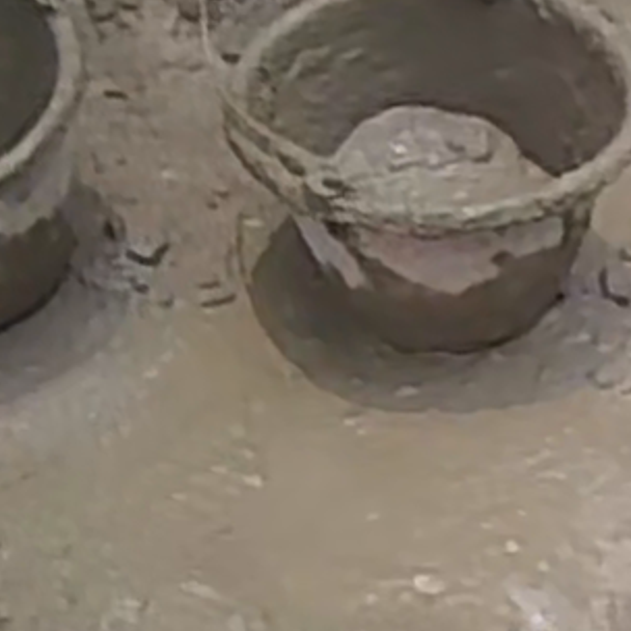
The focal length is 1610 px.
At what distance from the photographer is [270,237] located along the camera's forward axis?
3.803ft

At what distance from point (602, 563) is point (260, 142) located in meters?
0.327

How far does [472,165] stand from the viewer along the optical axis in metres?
1.123

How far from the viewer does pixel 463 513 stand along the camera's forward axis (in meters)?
0.986

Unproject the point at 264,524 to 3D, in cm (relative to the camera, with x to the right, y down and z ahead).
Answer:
(-3.1, 12.8, 98.2)

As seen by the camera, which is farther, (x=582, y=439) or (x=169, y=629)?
(x=582, y=439)

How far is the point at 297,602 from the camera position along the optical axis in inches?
36.47

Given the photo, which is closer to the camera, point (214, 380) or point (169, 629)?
point (169, 629)

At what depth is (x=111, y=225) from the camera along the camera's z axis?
1.178 metres

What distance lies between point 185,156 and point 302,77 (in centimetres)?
16.9

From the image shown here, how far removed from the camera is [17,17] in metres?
1.088

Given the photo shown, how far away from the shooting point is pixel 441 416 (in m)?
1.059

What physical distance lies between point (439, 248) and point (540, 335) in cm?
14.2

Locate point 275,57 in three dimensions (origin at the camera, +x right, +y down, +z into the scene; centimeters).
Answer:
(-2.6, -16.7, 107.6)

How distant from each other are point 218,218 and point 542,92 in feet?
0.834

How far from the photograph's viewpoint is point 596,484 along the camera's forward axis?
1.004 m

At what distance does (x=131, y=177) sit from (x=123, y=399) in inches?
7.73

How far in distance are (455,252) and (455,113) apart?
0.177 meters

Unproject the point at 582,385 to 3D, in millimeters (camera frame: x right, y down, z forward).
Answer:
(175, 46, 1058)

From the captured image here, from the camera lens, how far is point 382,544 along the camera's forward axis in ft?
3.198
